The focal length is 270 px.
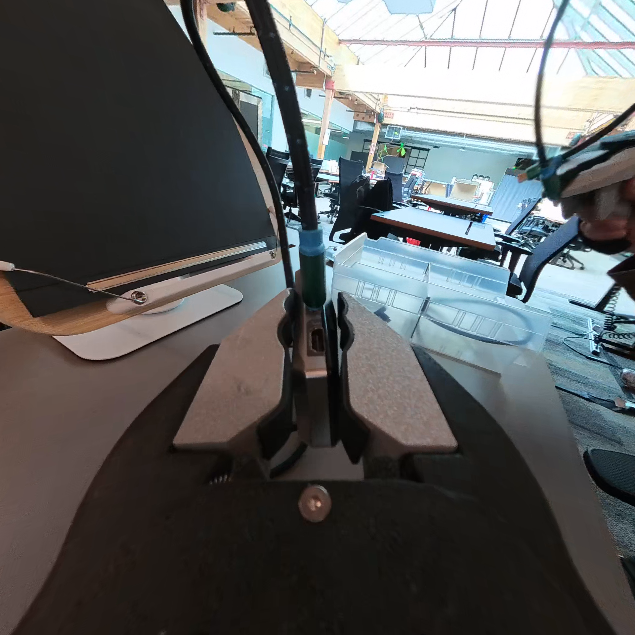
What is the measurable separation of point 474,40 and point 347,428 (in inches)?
274.81

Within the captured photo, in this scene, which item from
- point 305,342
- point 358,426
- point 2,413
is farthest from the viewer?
point 2,413

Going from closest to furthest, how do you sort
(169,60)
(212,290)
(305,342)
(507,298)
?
(305,342) < (169,60) < (212,290) < (507,298)

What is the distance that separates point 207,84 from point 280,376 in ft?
1.408

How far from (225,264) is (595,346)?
3.170 meters

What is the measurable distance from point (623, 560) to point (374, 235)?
205.8cm

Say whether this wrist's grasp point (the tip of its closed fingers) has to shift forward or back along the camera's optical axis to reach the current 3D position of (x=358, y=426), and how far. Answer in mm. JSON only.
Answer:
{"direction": "back", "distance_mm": 83}

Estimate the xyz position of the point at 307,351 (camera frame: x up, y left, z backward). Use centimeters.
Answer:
(-1.3, 0.4, -10.2)

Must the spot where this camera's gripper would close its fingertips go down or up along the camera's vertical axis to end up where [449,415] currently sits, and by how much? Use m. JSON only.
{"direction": "down", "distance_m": 0.041}

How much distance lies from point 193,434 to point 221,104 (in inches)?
17.04

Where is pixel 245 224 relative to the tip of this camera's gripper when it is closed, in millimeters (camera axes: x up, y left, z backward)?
(107, 93, -195)

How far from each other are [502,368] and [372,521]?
41.5 cm

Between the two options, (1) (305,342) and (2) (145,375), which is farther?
(2) (145,375)

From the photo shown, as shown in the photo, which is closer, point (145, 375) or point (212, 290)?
point (145, 375)

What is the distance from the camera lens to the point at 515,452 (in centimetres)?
6.2

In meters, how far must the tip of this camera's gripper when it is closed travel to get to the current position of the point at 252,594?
0.126

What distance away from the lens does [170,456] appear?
0.061 meters

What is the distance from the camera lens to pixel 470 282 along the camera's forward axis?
51.6 centimetres

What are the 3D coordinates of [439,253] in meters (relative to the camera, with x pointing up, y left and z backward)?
(0.123, -0.235, -0.514)

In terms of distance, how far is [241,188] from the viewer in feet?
1.153

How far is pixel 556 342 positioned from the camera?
225.6 cm

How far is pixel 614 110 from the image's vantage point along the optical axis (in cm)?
447.5

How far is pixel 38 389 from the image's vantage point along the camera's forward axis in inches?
9.30

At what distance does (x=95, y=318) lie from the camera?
208 mm

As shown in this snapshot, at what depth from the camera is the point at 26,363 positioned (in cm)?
25.8

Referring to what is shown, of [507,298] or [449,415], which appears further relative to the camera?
[507,298]

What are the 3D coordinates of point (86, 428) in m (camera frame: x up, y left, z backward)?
(-0.089, 0.185, -0.214)
